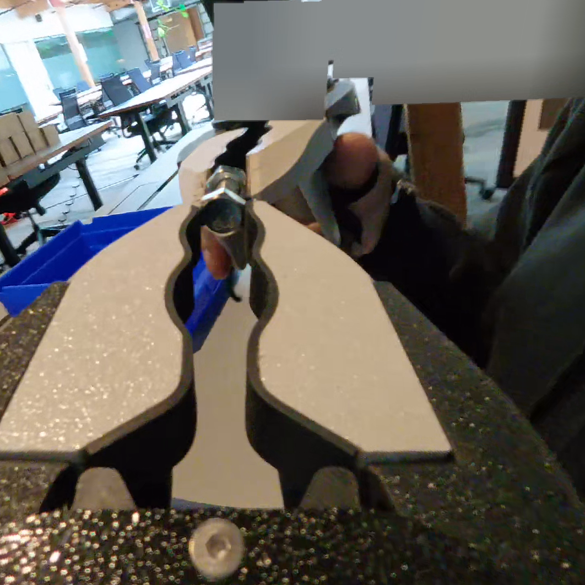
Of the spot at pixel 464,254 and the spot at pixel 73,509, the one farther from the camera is the spot at pixel 464,254.
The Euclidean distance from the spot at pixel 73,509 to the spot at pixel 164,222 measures 7 cm.
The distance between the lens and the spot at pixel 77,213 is 355 cm.
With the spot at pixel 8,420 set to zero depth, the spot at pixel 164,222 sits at 5 cm.
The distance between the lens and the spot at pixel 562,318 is 25 cm.
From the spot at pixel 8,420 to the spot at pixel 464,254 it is 31 cm.
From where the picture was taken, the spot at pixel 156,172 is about 138 cm away.
